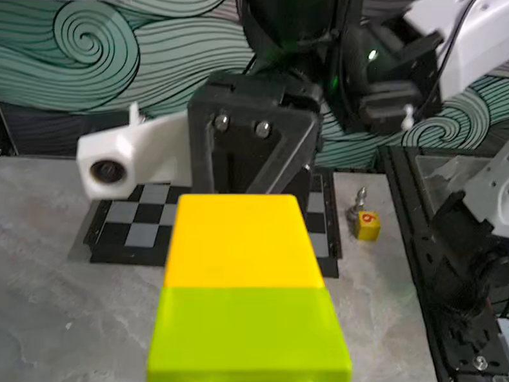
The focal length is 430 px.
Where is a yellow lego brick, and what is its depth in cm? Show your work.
Position in the image: (239, 244)
Endpoints: (171, 241), (309, 241)
Size in pixels = 309 - 171 = 138 px
Physical size ≈ 3.1 cm
Depth = focal length · physical size / size in pixels = 430 · 3.1 / 138 = 9.7 cm
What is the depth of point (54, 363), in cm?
52.3
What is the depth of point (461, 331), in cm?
53.2
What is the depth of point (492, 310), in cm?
55.8
